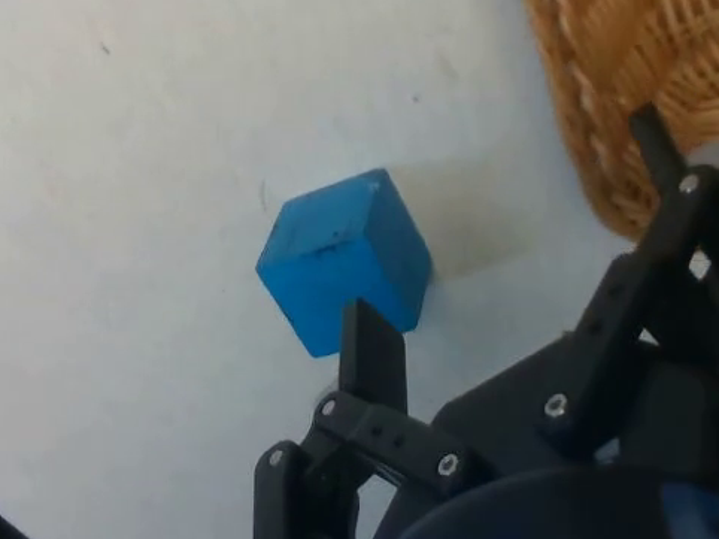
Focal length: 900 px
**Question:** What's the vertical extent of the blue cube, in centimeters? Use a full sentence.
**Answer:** In this pose, the height of the blue cube is 5.1 cm.

